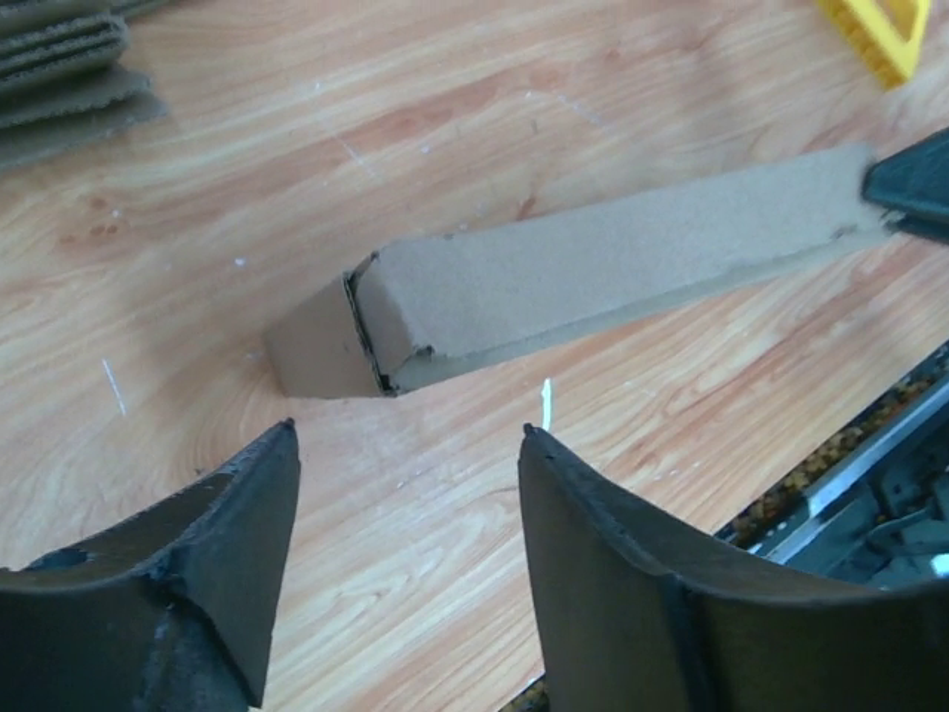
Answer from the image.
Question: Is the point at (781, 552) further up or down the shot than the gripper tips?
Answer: down

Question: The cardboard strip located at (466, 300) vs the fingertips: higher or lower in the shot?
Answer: higher

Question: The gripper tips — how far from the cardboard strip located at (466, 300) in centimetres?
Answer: 3.5 cm

